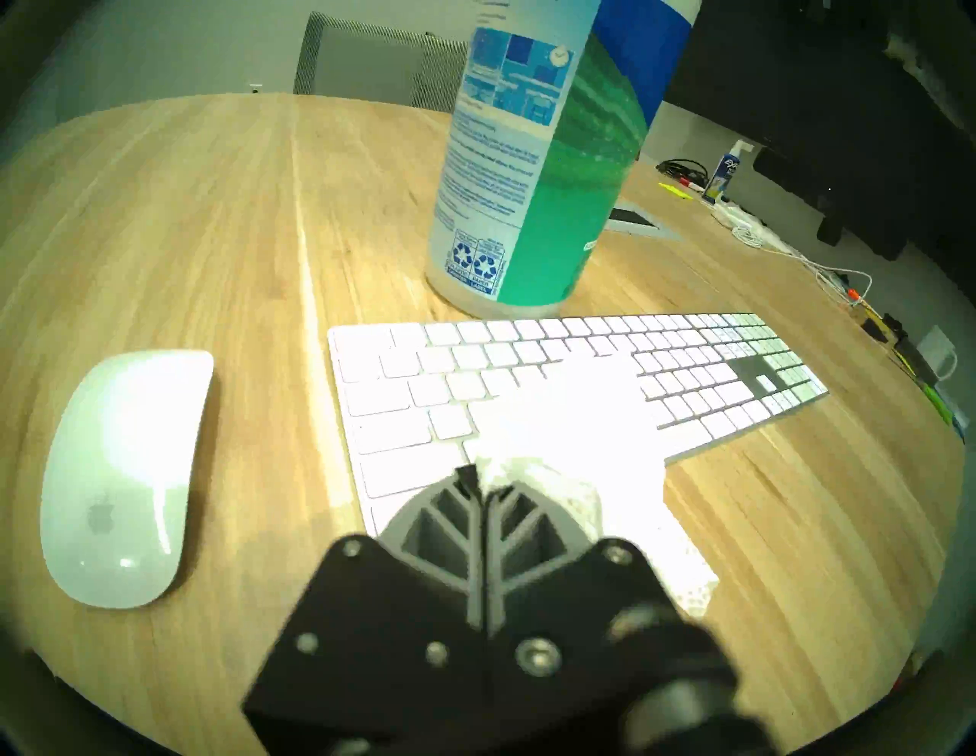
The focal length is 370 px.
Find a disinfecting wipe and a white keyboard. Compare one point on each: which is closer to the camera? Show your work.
Disinfecting wipe: at (564, 82), depth ≈ 14.6 cm
White keyboard: at (414, 384), depth ≈ 17.3 cm
Comparison: 14.6 < 17.3
Closer: disinfecting wipe
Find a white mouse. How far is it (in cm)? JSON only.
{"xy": [157, 408], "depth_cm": 12.0}
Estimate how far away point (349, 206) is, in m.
0.309
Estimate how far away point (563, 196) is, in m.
0.184
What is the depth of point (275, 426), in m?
0.148
